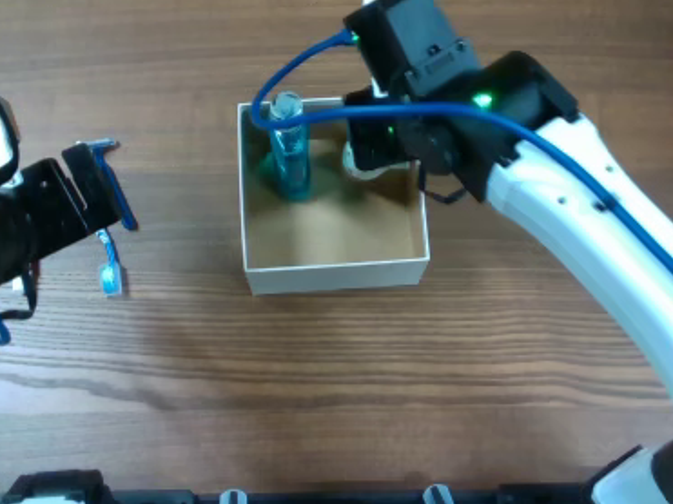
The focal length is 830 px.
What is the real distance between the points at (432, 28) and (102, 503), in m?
0.471
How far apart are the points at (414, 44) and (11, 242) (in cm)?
29.7
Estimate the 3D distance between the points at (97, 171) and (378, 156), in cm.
22.1
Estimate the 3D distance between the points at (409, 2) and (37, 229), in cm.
30.7
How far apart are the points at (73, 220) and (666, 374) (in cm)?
41.8
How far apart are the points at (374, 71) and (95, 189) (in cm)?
23.3
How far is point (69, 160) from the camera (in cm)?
64.0
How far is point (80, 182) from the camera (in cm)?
63.6
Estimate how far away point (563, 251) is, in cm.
48.3
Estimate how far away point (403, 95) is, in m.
0.614
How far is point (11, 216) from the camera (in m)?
0.567
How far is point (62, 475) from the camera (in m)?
0.705
